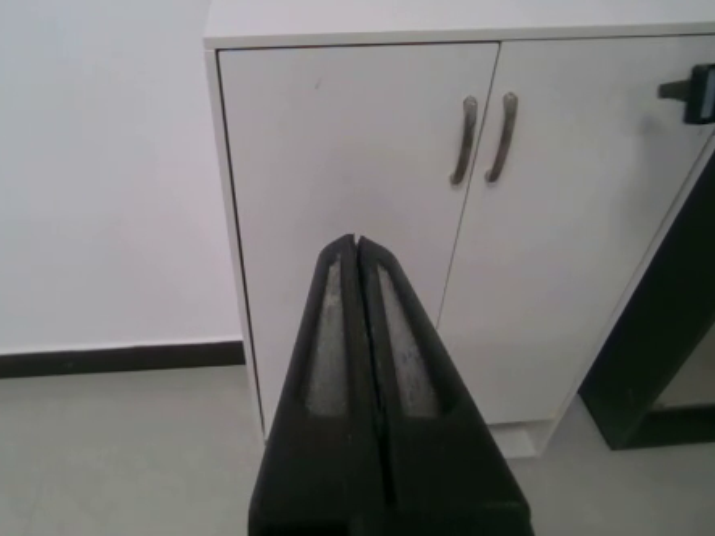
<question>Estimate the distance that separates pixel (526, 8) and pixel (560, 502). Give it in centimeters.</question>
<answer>79.2 centimeters</answer>
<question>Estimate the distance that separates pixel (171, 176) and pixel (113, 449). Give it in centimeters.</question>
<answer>50.8 centimeters</answer>
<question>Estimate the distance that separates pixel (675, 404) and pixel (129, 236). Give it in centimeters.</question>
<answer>92.5 centimeters</answer>
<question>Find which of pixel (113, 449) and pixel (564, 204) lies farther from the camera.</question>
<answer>pixel (113, 449)</answer>
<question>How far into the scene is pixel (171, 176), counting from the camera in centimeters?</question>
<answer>77.5 centimeters</answer>
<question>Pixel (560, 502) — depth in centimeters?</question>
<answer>92.5 centimeters</answer>
